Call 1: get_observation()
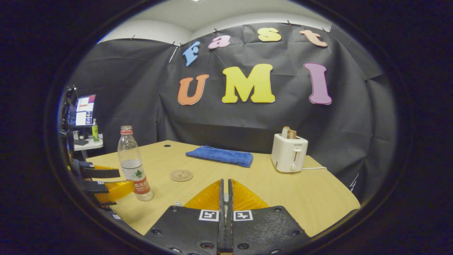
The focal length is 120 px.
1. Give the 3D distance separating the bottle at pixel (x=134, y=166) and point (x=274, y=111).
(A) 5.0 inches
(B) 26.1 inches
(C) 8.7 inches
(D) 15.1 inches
B
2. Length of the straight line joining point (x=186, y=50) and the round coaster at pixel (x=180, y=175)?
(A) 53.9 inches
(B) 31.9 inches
A
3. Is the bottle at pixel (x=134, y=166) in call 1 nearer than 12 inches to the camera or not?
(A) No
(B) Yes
B
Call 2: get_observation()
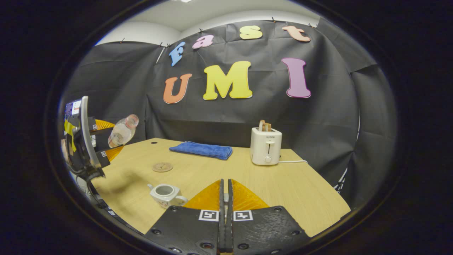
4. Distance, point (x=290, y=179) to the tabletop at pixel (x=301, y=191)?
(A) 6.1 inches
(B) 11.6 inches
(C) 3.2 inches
C
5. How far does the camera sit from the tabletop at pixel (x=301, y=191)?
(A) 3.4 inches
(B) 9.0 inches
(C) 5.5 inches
B
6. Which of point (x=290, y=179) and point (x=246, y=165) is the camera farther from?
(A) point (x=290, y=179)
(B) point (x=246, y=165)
B
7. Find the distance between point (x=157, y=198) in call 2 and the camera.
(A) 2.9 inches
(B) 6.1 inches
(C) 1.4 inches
B
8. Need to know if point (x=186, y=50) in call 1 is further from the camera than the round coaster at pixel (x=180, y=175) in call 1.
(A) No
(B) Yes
B
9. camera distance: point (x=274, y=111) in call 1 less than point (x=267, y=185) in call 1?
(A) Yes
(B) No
B
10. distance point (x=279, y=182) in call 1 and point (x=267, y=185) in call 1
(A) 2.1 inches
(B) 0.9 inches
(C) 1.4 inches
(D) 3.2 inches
A
